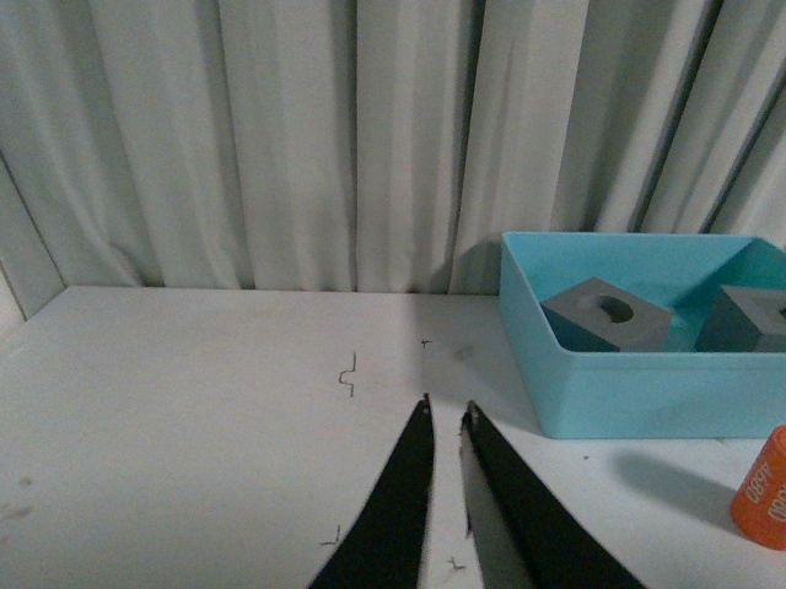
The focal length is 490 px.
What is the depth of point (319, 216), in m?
0.583
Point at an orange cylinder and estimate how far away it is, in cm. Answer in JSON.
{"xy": [759, 500], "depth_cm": 34.8}
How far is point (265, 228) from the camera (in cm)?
58.9
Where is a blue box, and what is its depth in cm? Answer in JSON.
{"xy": [678, 392], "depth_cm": 39.9}
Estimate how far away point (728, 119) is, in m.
0.505
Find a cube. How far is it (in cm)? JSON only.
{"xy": [593, 315], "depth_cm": 45.6}
